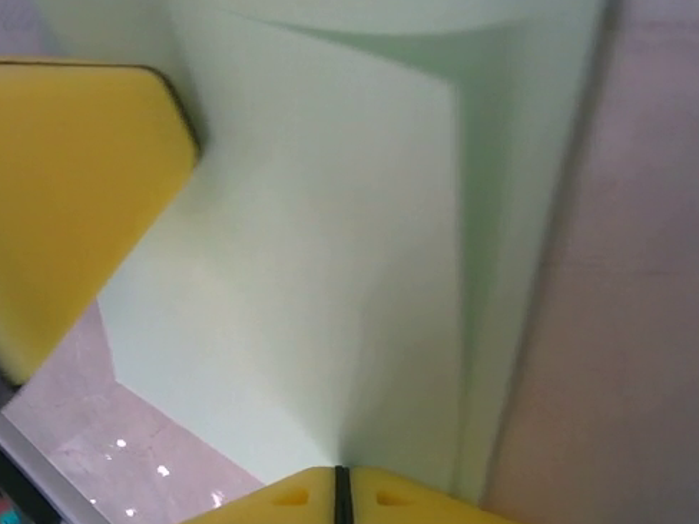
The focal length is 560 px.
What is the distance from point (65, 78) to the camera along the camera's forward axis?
6.5 centimetres

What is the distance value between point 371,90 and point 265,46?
0.053 ft

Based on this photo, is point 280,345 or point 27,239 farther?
point 280,345

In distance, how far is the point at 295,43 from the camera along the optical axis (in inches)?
2.64

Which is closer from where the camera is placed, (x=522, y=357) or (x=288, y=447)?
(x=522, y=357)

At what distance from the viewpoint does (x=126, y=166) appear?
71mm

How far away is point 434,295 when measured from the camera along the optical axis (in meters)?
0.07

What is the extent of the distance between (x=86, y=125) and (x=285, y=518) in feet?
0.18

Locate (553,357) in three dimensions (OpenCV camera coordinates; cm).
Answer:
(2.3, 1.1, 6.3)

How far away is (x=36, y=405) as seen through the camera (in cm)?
20.1

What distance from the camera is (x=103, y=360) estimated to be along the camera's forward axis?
14.3cm

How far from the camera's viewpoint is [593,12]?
48 millimetres

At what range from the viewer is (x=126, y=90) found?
0.07m

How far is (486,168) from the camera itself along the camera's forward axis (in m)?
0.06

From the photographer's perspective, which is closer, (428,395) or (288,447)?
(428,395)

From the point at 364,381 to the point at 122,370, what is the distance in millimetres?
81

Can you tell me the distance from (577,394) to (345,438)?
42 millimetres

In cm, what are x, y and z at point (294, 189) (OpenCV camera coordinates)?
(-0.8, -1.0, 7.7)

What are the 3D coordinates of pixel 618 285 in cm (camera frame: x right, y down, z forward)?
(2.6, 0.2, 5.5)

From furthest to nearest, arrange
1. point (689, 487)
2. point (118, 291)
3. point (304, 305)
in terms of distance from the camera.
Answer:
point (118, 291) > point (304, 305) > point (689, 487)

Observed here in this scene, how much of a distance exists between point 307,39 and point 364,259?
28 millimetres

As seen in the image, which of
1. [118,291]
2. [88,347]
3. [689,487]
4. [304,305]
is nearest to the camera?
[689,487]

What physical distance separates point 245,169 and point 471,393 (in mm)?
44
